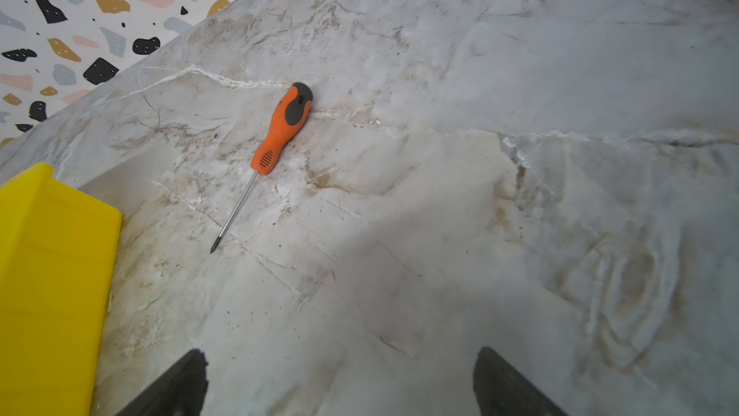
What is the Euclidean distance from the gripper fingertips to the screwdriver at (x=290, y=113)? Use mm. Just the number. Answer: 194
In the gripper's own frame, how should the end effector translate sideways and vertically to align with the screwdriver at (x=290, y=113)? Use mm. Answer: 46 to the left; 49 up
